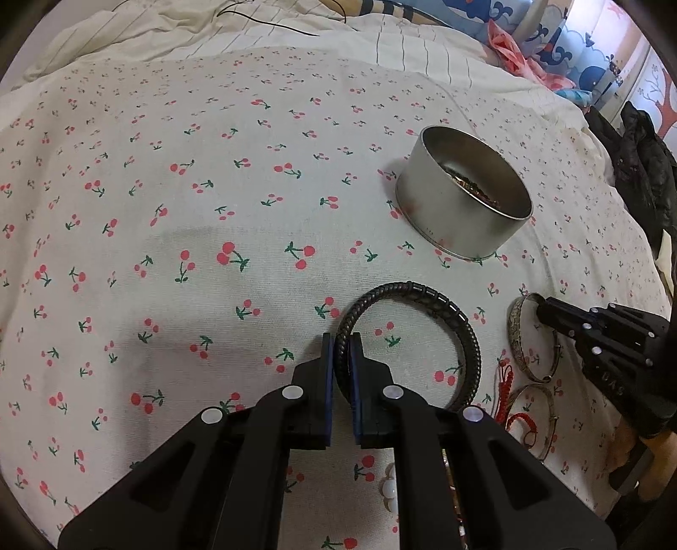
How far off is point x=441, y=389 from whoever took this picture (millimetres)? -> 120 millimetres
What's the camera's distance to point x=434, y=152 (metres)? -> 0.186 metres
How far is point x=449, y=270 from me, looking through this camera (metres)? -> 0.156 metres
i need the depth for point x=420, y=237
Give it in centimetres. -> 16.4 centimetres
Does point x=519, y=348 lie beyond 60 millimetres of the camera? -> yes
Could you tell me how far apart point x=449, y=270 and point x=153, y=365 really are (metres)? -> 0.180 metres
